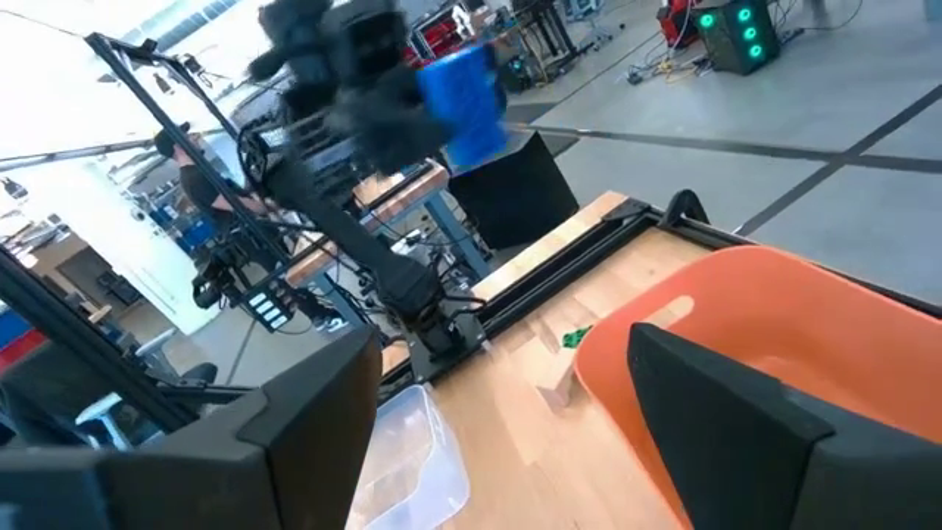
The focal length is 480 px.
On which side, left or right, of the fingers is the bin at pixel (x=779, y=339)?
Should be right.
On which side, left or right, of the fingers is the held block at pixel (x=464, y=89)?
Should be left.
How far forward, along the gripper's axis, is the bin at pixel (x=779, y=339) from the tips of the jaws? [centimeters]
The bin at pixel (x=779, y=339): 25.0 centimeters.
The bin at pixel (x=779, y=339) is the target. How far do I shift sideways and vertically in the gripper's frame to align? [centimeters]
Move 24.9 centimeters right and 14.3 centimeters down.
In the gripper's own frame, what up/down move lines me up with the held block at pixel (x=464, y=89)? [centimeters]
It's 5.3 centimeters up.
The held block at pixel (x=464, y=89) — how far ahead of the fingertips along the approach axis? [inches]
9.0 inches along the approach axis.
